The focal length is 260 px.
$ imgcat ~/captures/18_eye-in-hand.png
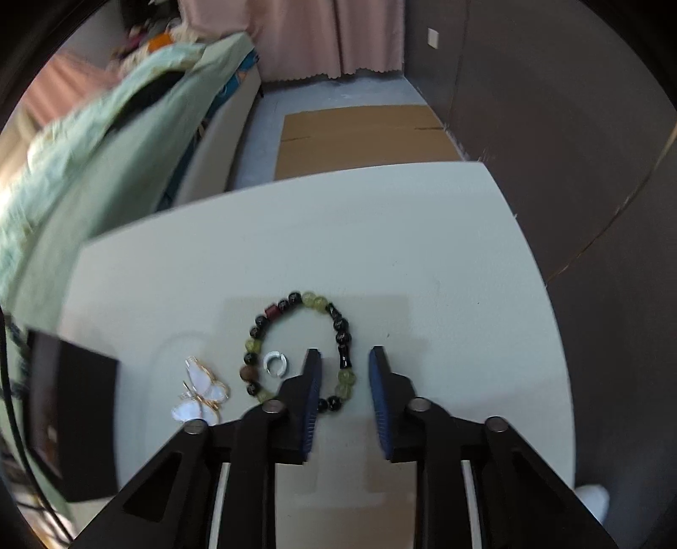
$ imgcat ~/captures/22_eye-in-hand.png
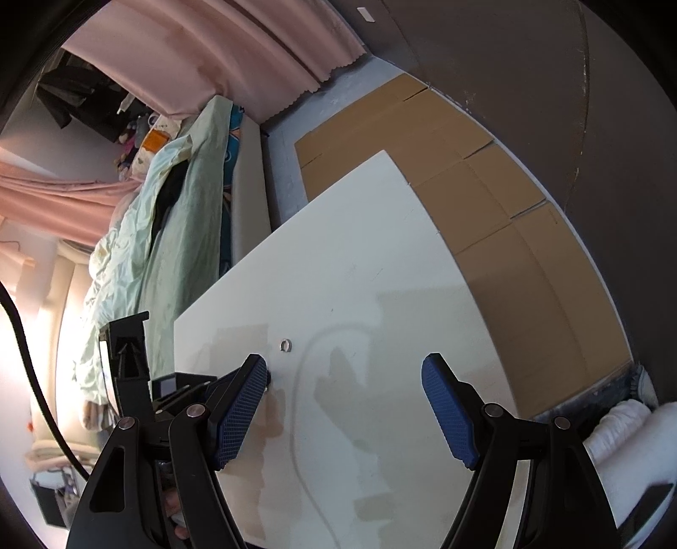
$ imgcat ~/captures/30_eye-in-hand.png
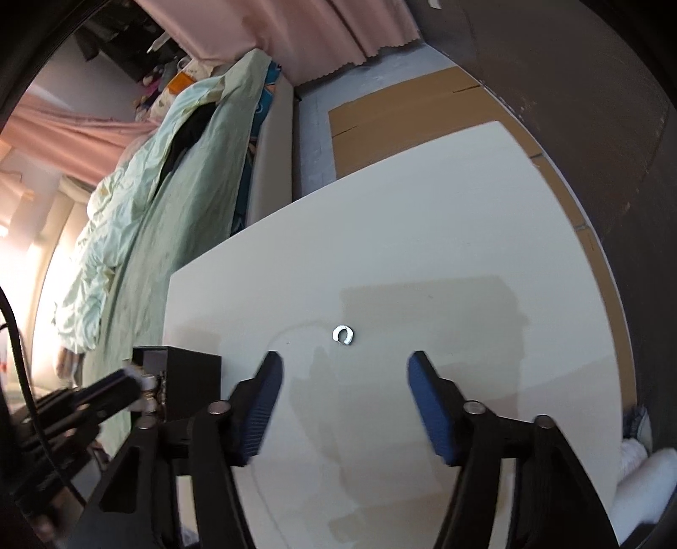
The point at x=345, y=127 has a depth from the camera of 92.5 cm.
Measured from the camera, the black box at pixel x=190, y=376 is 18.6 cm away.
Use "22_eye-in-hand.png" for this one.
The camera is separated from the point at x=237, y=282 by 30.7 cm.
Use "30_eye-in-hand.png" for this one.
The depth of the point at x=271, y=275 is 21.7 cm.
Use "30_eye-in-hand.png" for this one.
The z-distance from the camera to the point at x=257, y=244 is 24.1 cm.
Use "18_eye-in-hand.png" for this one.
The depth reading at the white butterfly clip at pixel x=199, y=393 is 12.4 cm.
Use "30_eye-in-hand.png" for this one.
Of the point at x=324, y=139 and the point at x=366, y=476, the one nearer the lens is the point at x=366, y=476.
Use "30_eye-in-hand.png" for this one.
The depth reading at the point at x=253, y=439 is 7.1 cm.
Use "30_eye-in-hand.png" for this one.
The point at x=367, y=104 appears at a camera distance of 91.3 cm.
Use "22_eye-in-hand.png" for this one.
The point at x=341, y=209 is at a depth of 23.6 cm.
